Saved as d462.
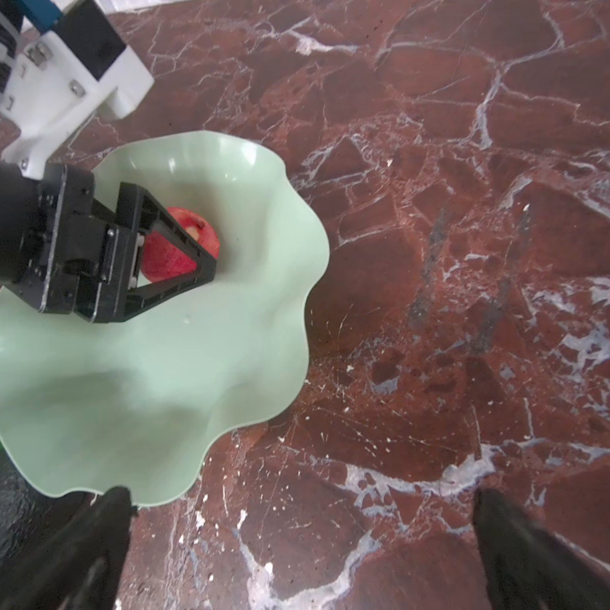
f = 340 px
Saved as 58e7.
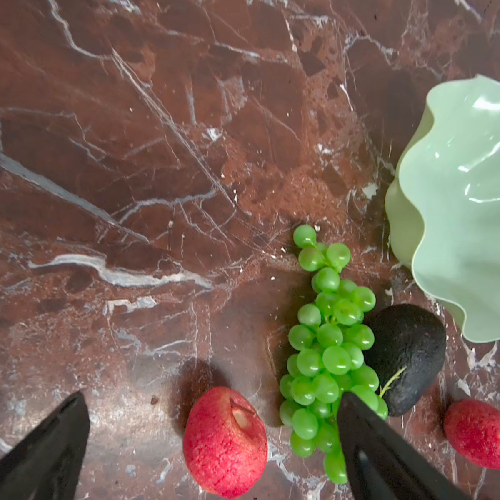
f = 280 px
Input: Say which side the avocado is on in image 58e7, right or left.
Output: right
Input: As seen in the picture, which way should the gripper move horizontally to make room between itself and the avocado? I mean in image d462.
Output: right
